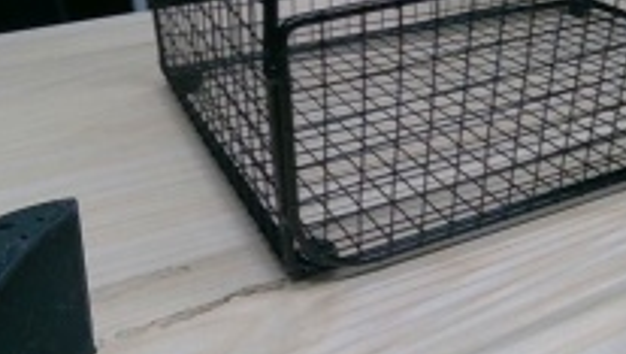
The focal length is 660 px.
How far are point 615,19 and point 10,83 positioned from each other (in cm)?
40.8

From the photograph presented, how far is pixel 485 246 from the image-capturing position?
254mm

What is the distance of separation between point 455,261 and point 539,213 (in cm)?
5.0

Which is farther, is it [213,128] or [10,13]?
[10,13]

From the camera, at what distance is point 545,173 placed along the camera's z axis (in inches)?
11.50

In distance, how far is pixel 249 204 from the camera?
277mm

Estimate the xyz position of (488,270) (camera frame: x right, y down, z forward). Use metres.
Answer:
(0.065, 0.035, 0.241)

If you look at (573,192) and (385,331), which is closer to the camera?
(385,331)

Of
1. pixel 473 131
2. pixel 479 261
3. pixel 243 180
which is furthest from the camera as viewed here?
pixel 473 131

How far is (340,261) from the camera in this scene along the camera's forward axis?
0.237 m

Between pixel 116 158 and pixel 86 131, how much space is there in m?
0.036

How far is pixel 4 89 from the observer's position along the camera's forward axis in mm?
396

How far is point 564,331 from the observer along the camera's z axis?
0.702 ft

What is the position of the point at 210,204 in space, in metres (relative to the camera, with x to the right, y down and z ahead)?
(-0.044, 0.012, 0.285)

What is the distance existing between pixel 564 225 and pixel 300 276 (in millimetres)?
110

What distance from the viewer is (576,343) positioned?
208 mm

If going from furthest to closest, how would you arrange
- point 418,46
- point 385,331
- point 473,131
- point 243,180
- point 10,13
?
point 10,13 → point 418,46 → point 473,131 → point 243,180 → point 385,331

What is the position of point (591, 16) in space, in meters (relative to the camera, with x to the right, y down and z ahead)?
(0.203, -0.117, 0.471)

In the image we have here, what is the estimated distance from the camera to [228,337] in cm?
21.8

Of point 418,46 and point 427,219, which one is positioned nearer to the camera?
point 427,219

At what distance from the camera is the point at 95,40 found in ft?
1.515

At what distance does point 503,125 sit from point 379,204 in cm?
9.6

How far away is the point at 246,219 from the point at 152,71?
178 millimetres
